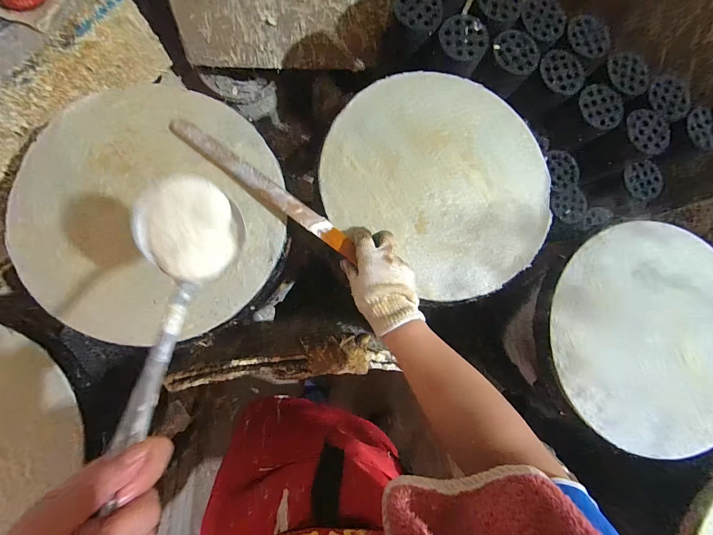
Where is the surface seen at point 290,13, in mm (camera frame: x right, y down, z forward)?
(-180, -687, 852)

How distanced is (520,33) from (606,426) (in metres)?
0.752

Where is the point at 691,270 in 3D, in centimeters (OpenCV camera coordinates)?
(56.9, 0.6, 53.4)

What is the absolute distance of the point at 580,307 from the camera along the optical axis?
0.516 meters

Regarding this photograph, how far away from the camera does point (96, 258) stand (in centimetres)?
45.4

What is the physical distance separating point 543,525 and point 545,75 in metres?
0.767

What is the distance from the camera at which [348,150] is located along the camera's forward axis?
504 mm

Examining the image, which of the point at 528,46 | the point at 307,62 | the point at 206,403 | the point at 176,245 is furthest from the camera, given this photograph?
the point at 206,403

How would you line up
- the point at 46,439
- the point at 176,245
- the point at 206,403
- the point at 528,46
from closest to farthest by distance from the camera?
1. the point at 176,245
2. the point at 46,439
3. the point at 528,46
4. the point at 206,403

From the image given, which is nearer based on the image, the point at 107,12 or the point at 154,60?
the point at 107,12

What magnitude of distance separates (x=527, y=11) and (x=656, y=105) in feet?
1.100

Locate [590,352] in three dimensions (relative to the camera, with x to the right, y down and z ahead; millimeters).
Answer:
(378, 137, 509)

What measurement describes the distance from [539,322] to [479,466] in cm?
32.5

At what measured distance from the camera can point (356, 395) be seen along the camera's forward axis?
1251 mm

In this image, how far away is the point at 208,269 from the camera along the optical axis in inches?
11.63

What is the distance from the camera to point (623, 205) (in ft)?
2.483

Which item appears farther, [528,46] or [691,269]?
[528,46]

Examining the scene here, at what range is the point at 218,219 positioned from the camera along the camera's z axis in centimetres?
29.2

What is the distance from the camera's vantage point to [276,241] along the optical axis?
47.9 cm

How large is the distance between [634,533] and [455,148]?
834mm

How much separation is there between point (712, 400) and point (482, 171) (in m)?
0.537

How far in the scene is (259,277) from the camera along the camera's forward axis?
475 mm

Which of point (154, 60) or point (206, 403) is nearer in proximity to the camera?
point (154, 60)
